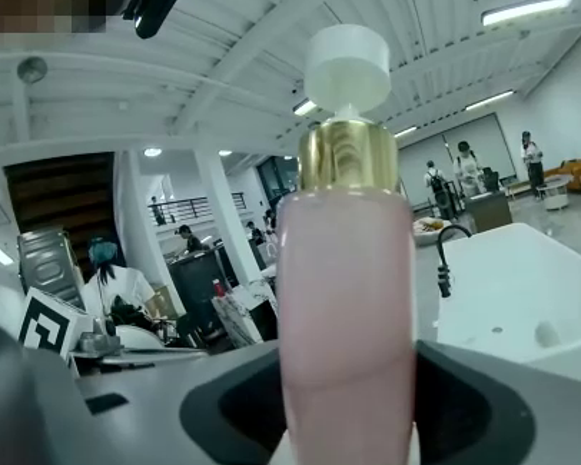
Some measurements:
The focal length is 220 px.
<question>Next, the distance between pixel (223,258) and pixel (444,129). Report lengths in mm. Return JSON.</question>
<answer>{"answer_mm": 6012}</answer>
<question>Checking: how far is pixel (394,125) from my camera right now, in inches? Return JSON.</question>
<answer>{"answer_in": 177}</answer>
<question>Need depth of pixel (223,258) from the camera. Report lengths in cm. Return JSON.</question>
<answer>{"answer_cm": 315}</answer>
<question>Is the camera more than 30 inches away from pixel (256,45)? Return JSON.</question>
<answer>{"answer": true}</answer>
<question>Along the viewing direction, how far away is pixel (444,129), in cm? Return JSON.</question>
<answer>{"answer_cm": 447}</answer>
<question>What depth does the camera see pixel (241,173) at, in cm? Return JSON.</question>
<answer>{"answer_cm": 992}</answer>
